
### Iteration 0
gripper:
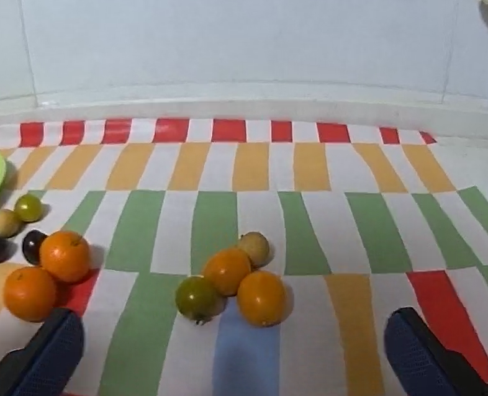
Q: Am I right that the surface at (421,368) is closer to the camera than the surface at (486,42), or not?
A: yes
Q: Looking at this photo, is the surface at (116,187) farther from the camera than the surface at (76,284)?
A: yes
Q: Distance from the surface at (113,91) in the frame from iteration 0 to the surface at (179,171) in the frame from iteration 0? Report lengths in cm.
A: Roughly 17.1cm in a straight line.

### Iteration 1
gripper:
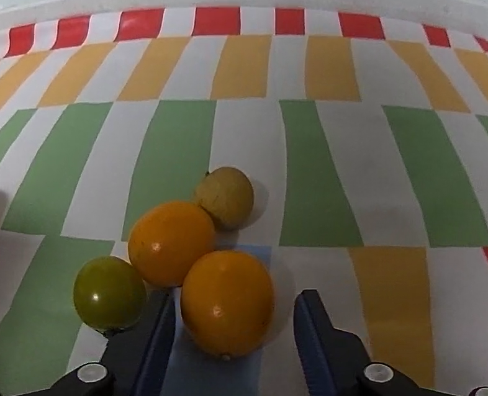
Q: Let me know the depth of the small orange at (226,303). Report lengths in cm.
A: Close to 11.5cm.
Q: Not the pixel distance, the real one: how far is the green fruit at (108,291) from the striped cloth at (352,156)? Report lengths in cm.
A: Looks like 14.2cm.
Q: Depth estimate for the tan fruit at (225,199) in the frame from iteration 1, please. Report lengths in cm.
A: About 15.4cm.
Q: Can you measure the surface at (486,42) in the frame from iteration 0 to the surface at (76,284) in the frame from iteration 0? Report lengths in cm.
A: Approximately 58.5cm.
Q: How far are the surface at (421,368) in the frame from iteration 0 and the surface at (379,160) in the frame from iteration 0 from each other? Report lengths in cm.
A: Around 37.9cm.
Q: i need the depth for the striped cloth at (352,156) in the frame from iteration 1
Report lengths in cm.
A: 20.1cm from the camera.
